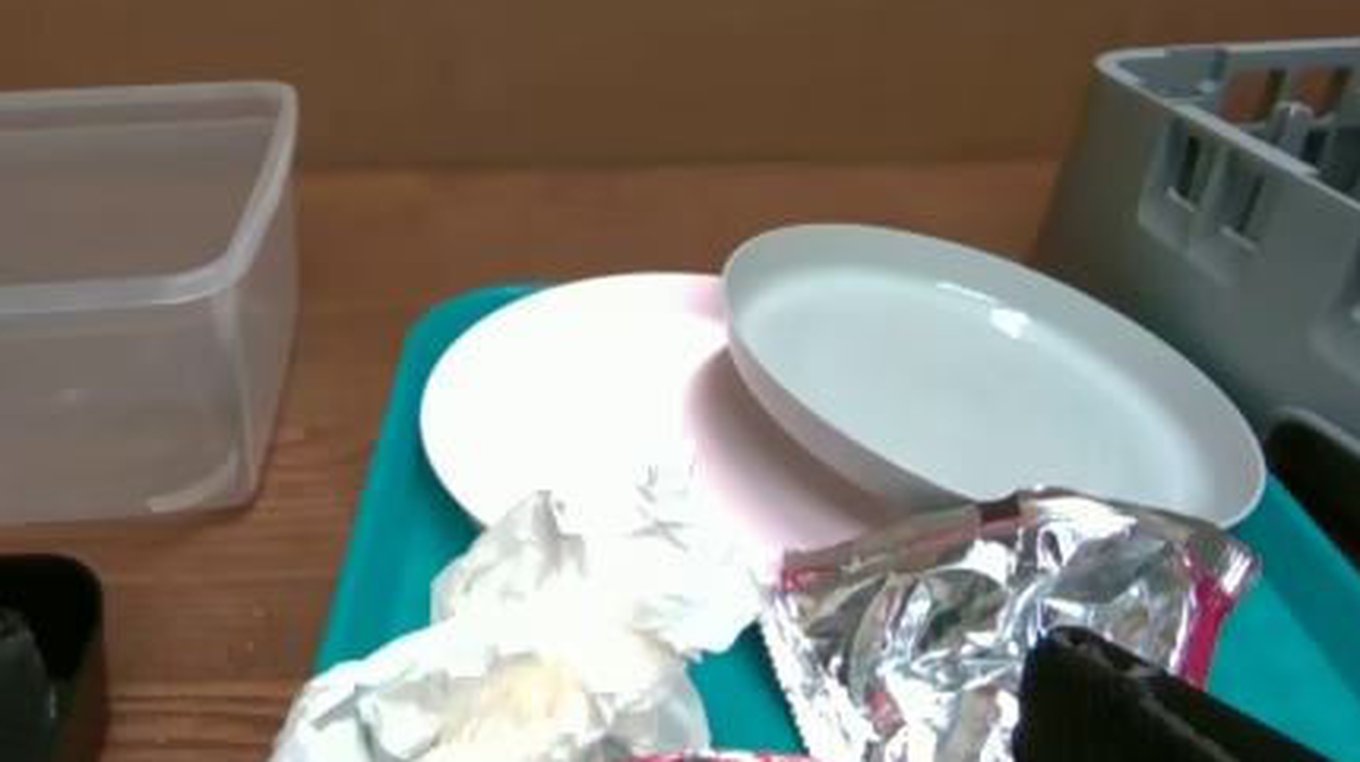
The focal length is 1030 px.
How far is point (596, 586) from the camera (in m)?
0.248
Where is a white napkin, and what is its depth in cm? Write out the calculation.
Location: (536, 690)
Endpoints: (289, 717), (754, 582)
Size in pixels = √((754 − 289)² + (717 − 582)²) = 484 px
Actual size ≈ 11.7 cm
Distance = focal length × actual size ÷ size in pixels = 1030 × 11.7 ÷ 484 = 24.9 cm
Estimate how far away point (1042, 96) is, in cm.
60.7
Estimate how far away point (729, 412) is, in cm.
39.9
